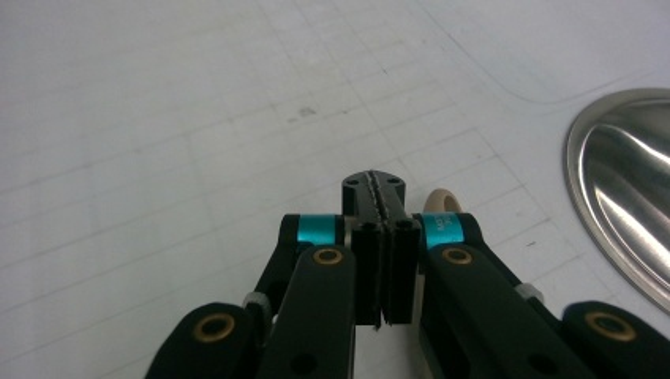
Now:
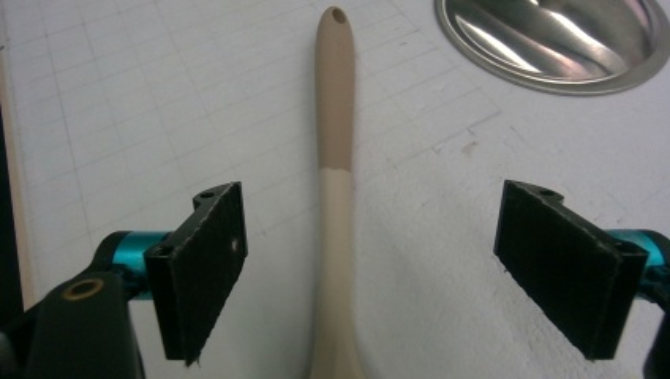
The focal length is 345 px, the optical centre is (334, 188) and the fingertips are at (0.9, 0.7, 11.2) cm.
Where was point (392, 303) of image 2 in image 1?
out of view
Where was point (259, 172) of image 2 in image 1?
out of view
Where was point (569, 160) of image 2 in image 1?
out of view
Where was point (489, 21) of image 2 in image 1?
[643, 206]
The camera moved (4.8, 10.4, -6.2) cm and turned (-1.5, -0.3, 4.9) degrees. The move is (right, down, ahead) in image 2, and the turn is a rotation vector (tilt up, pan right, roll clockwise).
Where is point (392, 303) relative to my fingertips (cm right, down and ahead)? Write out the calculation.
Same point in image 1: out of view, so can't triangulate
Estimated depth ≈ 14.3 cm
Right of the camera = (x - centre x) · depth / focal length = (392 - 334) · 14.3 / 345 = 2.4 cm
Down from the camera = (y - centre y) · depth / focal length = (303 - 188) · 14.3 / 345 = 4.8 cm
From the fingertips = (right, down, depth) - fingertips = (2.4, 4.8, 14.3) - (0.9, 0.7, 11.2) = (1.5, 4.1, 3.1) cm
If I closed now, would that point be between the fingertips? no
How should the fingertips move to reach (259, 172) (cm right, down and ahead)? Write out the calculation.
Same point in image 1: out of view, so can't triangulate
Estimated depth ≈ 17.3 cm
Right of the camera = (x - centre x) · depth / focal length = (259 - 334) · 17.3 / 345 = -3.8 cm
Down from the camera = (y - centre y) · depth / focal length = (172 - 188) · 17.3 / 345 = -0.8 cm
From the fingertips = (right, down, depth) - fingertips = (-3.8, -0.8, 17.3) - (0.9, 0.7, 11.2) = (-4.7, -1.5, 6.1) cm
If I closed now, would that point be between the fingertips? no
